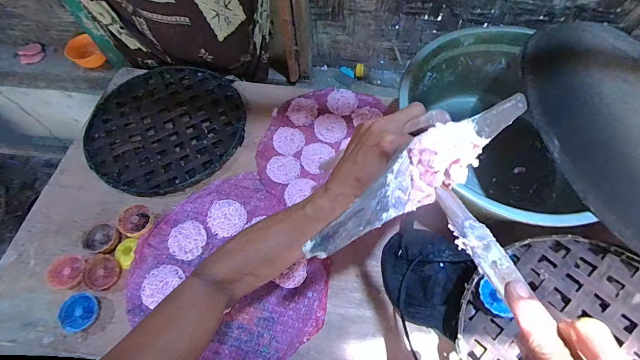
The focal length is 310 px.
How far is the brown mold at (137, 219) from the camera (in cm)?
60.7
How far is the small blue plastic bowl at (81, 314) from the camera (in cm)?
53.9
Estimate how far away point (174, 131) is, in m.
0.728
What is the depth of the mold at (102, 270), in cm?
57.3
